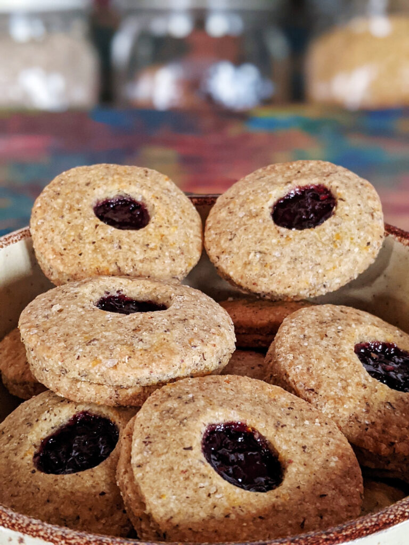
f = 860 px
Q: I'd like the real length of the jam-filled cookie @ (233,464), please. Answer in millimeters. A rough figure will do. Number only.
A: 56
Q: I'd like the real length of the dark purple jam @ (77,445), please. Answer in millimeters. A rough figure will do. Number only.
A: 23
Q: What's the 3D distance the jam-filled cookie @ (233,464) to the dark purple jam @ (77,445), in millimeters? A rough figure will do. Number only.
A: 42
